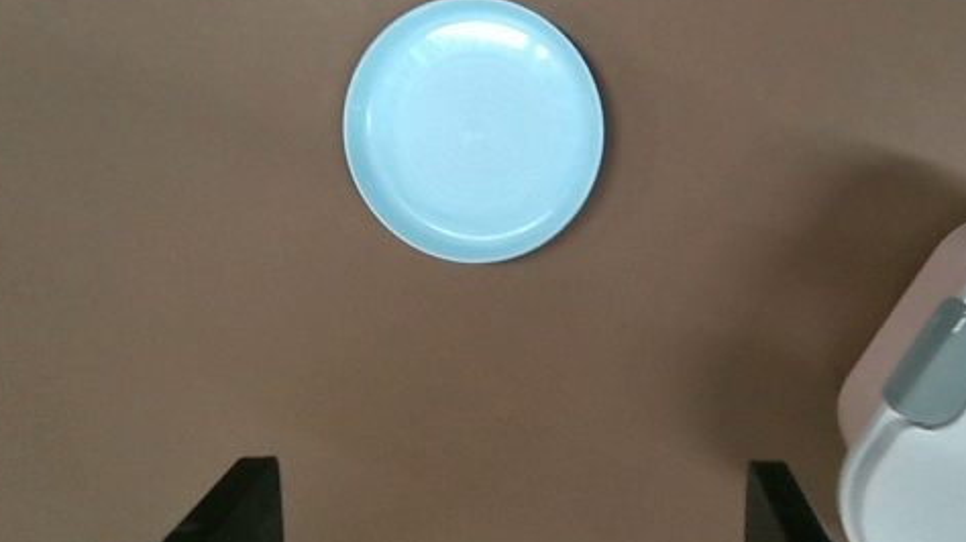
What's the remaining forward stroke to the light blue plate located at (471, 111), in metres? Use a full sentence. The fingertips would come level with the light blue plate located at (471, 111) after a forward move of 0.404 m.
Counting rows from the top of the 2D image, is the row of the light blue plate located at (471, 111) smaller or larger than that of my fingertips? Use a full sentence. The row number is smaller for the light blue plate located at (471, 111).
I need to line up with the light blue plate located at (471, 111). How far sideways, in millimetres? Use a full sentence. The arm's lateral step to align the jaws with the light blue plate located at (471, 111) is 55 mm left.
